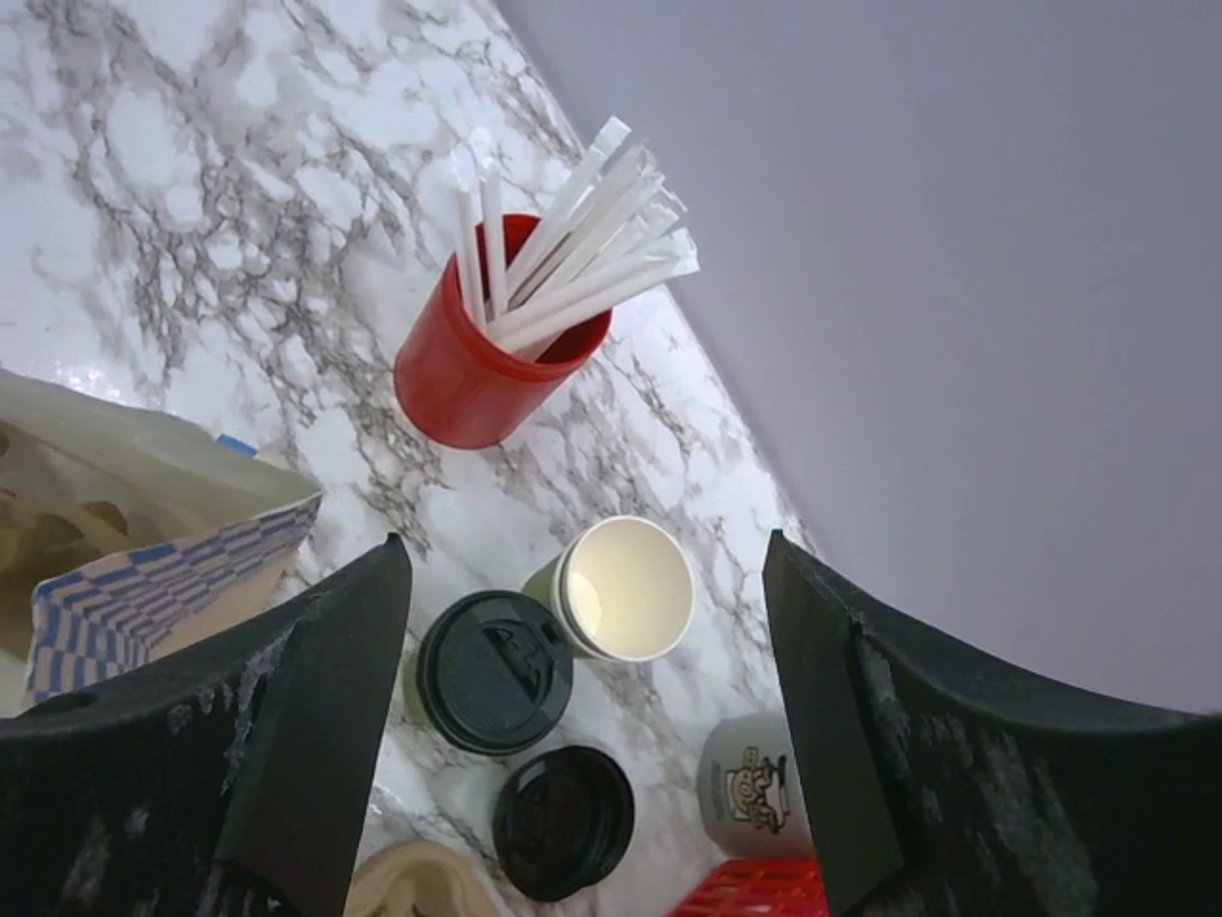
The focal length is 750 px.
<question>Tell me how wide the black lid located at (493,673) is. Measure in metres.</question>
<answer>around 0.086 meters</answer>
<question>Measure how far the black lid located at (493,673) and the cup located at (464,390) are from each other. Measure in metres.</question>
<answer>around 0.179 meters</answer>
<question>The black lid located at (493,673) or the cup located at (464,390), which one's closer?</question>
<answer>the black lid</answer>
